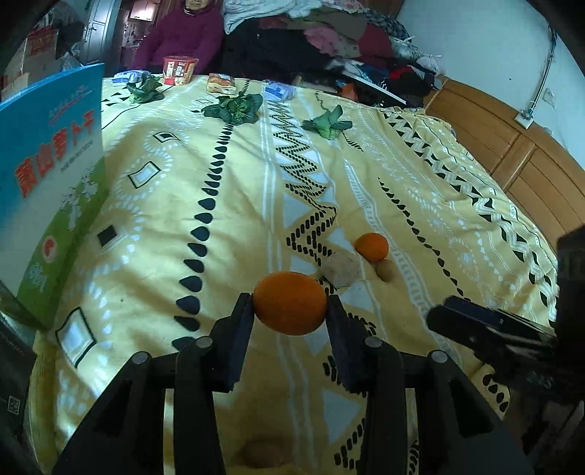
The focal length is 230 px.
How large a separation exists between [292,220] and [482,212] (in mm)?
511

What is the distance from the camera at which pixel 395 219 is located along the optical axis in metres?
0.320

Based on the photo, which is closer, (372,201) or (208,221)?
(208,221)

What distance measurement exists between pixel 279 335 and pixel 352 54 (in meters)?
1.401

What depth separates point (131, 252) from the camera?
0.147m

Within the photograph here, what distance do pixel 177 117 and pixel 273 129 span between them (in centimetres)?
20.5

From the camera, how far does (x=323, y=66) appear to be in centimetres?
98.2

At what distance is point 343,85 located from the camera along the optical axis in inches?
40.89

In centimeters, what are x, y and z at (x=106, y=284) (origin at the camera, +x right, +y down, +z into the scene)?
(-13.4, 3.0, 12.0)

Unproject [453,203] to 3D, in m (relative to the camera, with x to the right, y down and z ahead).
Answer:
(0.387, -0.096, 0.434)

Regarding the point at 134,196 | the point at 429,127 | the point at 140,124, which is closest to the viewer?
the point at 134,196

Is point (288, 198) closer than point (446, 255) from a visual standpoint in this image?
Yes

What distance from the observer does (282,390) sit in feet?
0.396

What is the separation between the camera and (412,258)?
0.839 feet

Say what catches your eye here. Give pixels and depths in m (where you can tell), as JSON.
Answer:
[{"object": "wide bed", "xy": [227, 205], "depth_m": 0.218}, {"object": "purple jacket", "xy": [183, 40]}, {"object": "wooden headboard", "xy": [512, 154]}, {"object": "wall socket", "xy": [525, 116]}]

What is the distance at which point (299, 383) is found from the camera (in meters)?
0.127

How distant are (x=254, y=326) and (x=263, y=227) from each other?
10.4 centimetres

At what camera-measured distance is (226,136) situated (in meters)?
0.327
